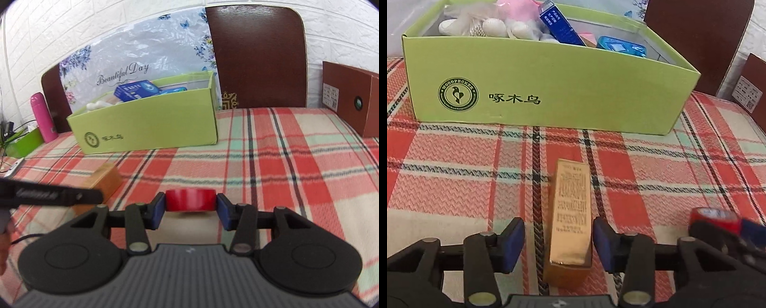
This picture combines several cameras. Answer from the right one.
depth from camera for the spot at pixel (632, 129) 27.7 centimetres
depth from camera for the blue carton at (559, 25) 21.4 centimetres
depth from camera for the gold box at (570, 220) 13.6 centimetres
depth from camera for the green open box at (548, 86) 22.1 centimetres
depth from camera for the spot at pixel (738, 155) 31.2 centimetres
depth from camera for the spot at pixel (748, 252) 12.3 centimetres
